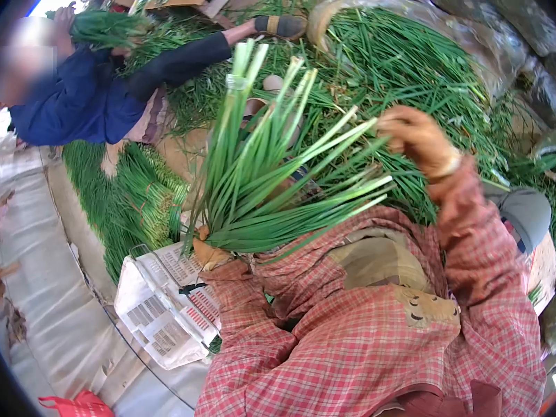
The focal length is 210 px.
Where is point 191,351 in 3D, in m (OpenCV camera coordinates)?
(-0.471, 0.746, 0.874)

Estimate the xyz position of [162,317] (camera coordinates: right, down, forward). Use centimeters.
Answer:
(-73.1, 67.0, 106.1)

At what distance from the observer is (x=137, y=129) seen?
0.678 metres

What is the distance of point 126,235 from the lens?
96.6 centimetres

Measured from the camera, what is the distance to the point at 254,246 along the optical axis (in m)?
0.342

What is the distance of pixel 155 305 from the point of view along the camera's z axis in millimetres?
1015

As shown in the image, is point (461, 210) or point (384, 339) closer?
point (384, 339)

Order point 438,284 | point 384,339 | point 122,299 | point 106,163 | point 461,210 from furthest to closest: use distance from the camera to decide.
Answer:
point 106,163
point 122,299
point 438,284
point 461,210
point 384,339

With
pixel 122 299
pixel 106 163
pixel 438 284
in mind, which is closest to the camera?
pixel 438 284

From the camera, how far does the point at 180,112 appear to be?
78.1 cm

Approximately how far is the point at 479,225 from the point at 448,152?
0.341 ft

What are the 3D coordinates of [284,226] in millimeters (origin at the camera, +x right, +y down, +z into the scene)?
(9, 26, 322)

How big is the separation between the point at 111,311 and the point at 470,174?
1.722 m

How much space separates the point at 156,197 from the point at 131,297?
23.10 inches

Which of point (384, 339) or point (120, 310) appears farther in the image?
point (120, 310)

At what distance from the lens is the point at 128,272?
66.8 cm

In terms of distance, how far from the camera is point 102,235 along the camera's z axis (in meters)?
1.106

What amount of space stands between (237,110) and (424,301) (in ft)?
1.034

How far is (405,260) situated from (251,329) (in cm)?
25.8

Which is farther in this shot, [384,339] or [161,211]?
[161,211]

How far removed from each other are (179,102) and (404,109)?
0.826 meters

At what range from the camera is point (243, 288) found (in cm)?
35.4

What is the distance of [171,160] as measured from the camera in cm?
87.8
